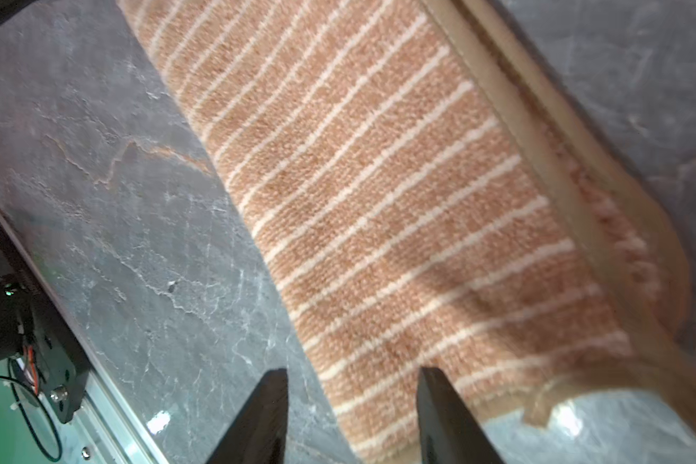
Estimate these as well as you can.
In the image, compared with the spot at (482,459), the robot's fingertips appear higher.
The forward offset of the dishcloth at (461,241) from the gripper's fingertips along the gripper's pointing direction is 0.043 metres.
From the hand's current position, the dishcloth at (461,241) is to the right.
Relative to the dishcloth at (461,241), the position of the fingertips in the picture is lower.
